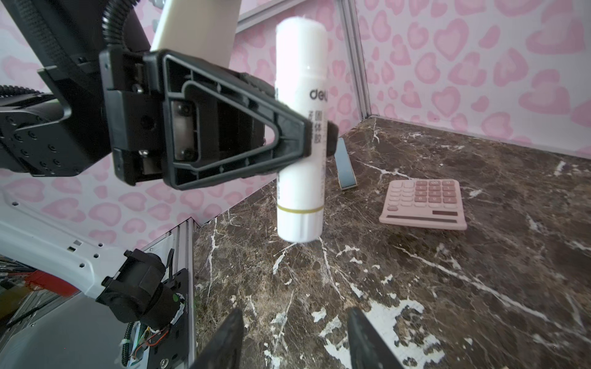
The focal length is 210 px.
1. Which border of the frame, left or right, lies furthest from the pink calculator?
left
2. Suppose two grippers wait at opposite side edges of the image. Which one, right or left, has the longer reach to the pink calculator?
left
